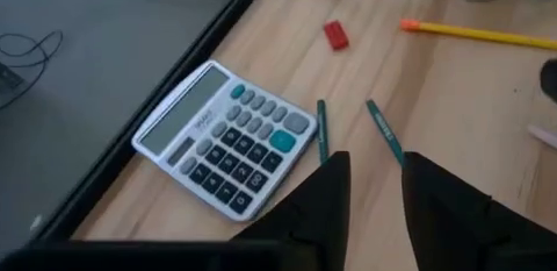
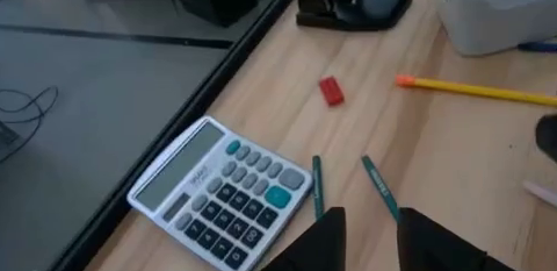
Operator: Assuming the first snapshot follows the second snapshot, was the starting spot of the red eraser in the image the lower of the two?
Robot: yes
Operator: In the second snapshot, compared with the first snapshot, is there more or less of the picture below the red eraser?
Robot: less
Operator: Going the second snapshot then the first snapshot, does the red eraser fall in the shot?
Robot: no
